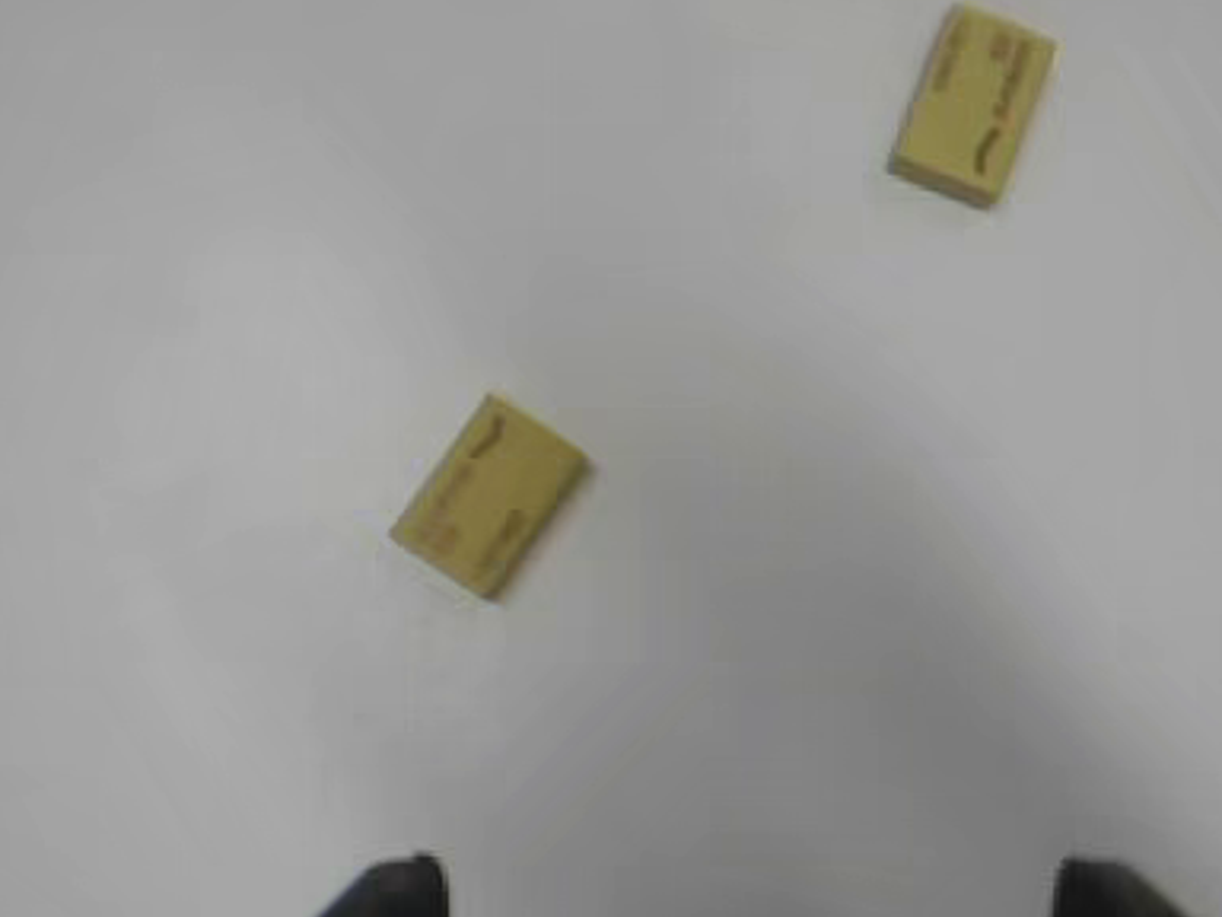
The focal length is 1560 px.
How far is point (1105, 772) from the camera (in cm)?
30.2
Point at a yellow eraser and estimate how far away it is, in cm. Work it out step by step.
Pixel: (988, 68)
Edge pixels: (940, 189), (1008, 20)
Size in the image = sqrt((1008 - 940)**2 + (189 - 20)**2) = 182 px
True size ~ 3.8 cm
Depth = focal length * true size / size in the image = 1560 * 3.8 / 182 = 32.6 cm
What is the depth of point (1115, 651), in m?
0.304
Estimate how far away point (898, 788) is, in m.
0.299
